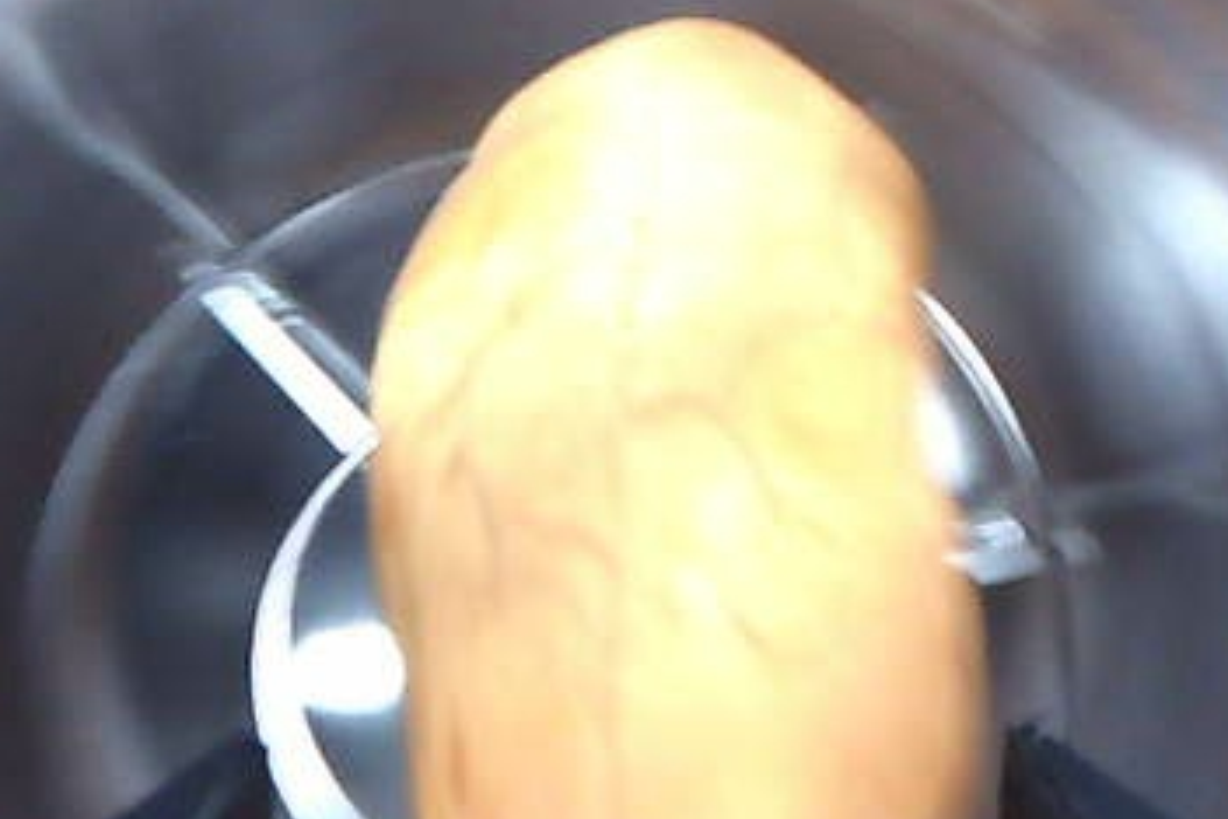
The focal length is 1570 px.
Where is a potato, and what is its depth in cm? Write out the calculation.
Location: (680, 607)
Edge pixels: (388, 605), (953, 531)
Size in the image = √((953 − 388)² + (605 − 531)²) = 570 px
Physical size ≈ 4.0 cm
Depth = focal length × physical size / size in the image = 1570 × 4.0 / 570 = 11.0 cm
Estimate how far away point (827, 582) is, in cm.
10.2
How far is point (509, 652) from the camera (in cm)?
10.4
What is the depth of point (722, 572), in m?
0.101
